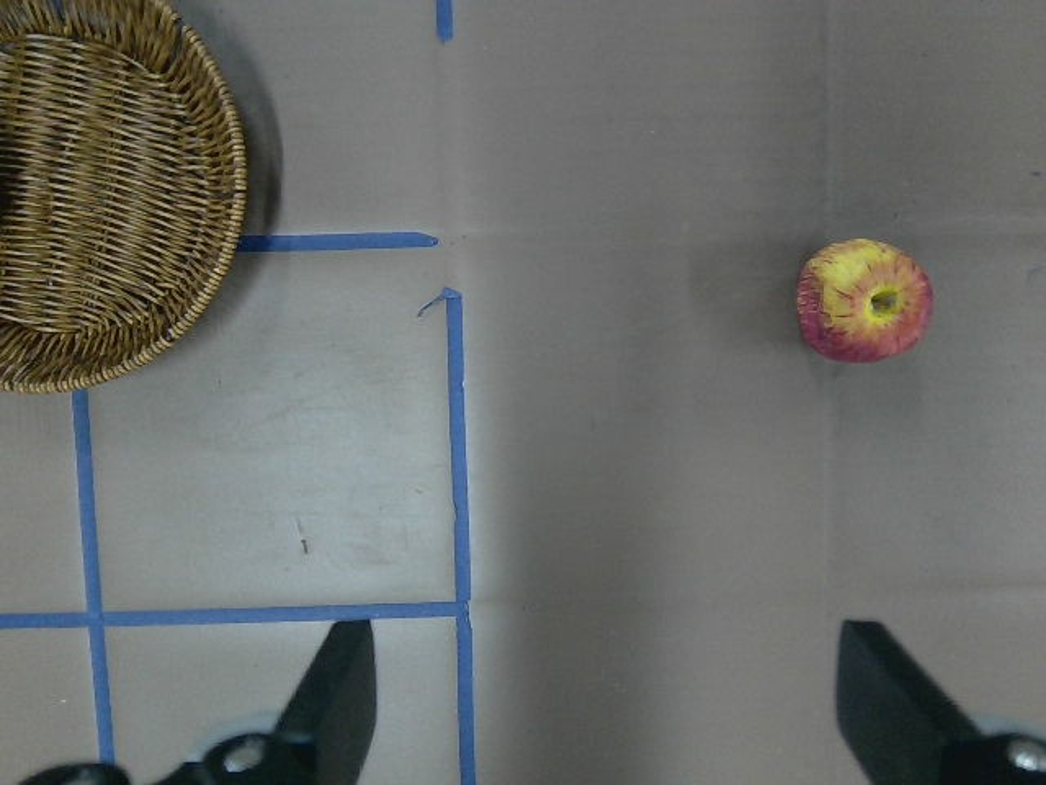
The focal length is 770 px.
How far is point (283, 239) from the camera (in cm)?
47.3
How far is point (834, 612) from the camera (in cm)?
50.7
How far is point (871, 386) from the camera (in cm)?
49.1
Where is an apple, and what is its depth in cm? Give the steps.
Pixel: (865, 298)
Edge pixels: (864, 239), (864, 362)
Size in pixels = 362 - 239 = 123 px
Physical size: about 6.9 cm
Distance from the camera = focal length * physical size / size in pixels = 770 * 6.9 / 123 = 43.2 cm
